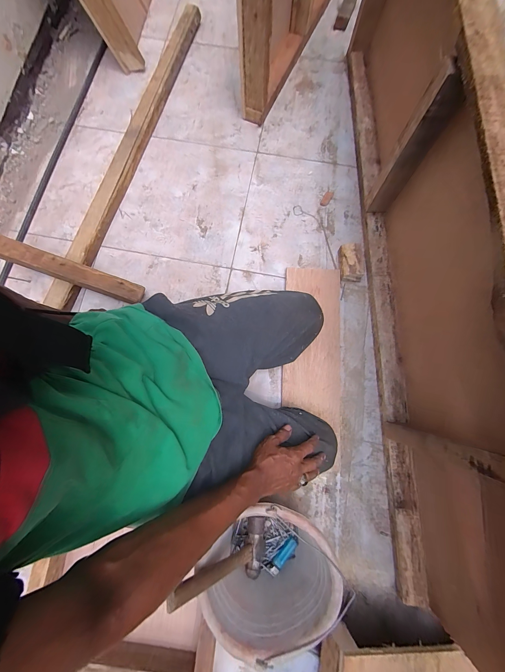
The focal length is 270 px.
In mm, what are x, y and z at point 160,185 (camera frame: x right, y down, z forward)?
(-286, -471, 827)

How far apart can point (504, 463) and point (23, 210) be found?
125.8cm

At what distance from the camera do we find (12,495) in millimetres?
177

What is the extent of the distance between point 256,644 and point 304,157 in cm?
118.5

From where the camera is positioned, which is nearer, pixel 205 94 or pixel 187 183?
pixel 187 183

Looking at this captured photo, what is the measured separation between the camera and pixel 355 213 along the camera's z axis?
2.603 ft

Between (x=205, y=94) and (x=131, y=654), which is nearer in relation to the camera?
(x=131, y=654)

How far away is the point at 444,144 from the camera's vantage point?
1.688ft

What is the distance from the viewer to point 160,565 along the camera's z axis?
0.28m

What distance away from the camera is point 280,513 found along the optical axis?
1.605 ft

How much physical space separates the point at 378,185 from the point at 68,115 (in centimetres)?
103.4

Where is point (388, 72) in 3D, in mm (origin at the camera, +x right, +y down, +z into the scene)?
(429, -832, 846)

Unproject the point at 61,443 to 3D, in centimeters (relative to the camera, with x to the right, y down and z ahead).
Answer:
(-16.3, 9.2, 22.5)

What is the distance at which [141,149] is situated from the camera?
2.739 feet

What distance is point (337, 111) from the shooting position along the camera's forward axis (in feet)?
2.86

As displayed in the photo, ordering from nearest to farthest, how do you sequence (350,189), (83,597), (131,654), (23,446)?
(23,446)
(83,597)
(131,654)
(350,189)

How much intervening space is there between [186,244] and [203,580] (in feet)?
2.56

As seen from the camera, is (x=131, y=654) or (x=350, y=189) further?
(x=350, y=189)

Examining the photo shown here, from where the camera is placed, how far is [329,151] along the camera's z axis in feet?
2.77

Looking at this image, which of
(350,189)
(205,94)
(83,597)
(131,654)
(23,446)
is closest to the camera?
(23,446)

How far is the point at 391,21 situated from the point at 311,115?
27.7cm

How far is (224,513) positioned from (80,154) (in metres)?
1.10

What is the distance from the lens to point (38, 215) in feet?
2.67
